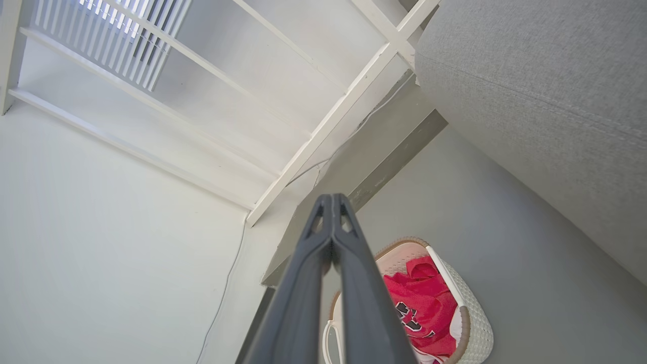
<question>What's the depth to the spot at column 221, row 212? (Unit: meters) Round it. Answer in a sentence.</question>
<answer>The spot at column 221, row 212 lies at roughly 1.00 meters from the camera.</answer>
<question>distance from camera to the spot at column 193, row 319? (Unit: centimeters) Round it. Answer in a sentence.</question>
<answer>The estimated depth of the spot at column 193, row 319 from the camera is 91 centimeters.</answer>
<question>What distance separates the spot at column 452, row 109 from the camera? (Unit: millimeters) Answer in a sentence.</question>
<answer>Relative to the camera, the spot at column 452, row 109 sits at a depth of 409 millimeters.</answer>
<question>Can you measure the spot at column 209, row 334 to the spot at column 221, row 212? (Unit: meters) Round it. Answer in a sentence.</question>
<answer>The real-world distance between the spot at column 209, row 334 and the spot at column 221, row 212 is approximately 0.47 meters.</answer>
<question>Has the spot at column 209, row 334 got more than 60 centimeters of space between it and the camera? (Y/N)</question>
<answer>Y</answer>
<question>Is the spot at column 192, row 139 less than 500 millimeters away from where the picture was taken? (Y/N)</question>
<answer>N</answer>
